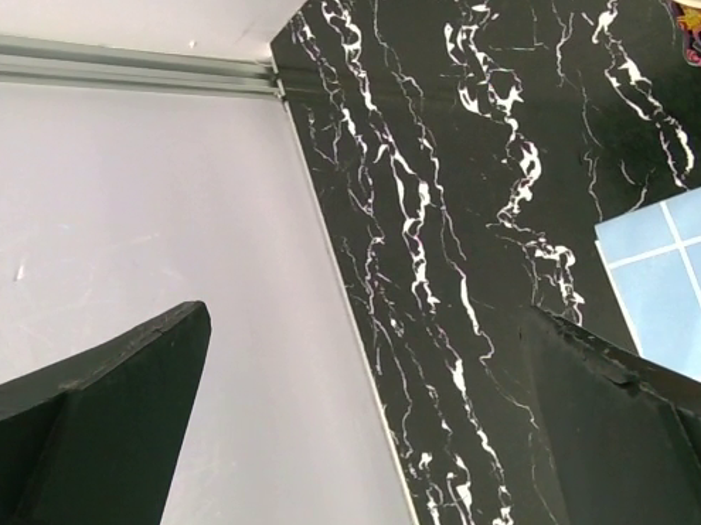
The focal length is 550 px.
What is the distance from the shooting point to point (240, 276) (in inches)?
22.77

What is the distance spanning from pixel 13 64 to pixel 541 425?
53.6 cm

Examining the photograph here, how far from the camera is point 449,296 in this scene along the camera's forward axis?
47.7cm

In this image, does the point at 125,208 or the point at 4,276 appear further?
the point at 125,208

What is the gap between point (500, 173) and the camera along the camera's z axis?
42.1cm

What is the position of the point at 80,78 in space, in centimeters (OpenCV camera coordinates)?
(-25.6, -17.5, 52.3)

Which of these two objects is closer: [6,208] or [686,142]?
[686,142]

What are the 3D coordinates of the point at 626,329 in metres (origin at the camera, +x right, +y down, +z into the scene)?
(0.186, 0.045, 0.365)

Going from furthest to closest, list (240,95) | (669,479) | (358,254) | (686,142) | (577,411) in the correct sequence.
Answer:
(240,95)
(358,254)
(686,142)
(577,411)
(669,479)

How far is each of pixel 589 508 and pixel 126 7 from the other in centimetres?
53.9

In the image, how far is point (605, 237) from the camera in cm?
36.7

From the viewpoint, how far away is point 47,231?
0.479 m

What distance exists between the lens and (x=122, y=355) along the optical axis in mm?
101

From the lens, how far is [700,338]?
1.088 feet

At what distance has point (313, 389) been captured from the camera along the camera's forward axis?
593mm

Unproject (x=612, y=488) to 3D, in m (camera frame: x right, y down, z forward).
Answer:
(0.046, 0.040, 0.095)

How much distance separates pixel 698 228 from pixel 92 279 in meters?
0.469

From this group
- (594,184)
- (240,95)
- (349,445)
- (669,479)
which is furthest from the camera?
(240,95)

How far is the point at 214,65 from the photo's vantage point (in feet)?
1.997

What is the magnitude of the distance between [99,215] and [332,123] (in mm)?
237

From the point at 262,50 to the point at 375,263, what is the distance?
0.286 metres

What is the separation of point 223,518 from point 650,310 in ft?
1.300

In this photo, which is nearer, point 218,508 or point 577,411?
point 577,411
